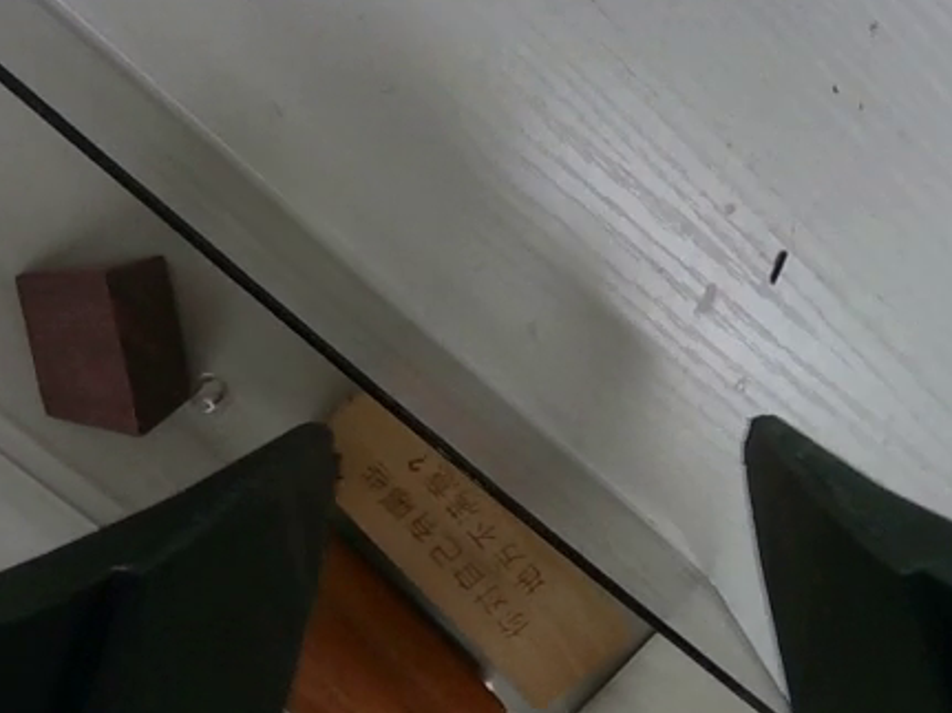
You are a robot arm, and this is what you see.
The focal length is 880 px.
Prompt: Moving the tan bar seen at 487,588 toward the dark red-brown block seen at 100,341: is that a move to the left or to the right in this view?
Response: left

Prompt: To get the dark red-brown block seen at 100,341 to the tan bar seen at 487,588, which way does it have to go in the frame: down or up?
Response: down

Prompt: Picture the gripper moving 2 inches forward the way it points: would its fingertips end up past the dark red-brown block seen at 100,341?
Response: yes

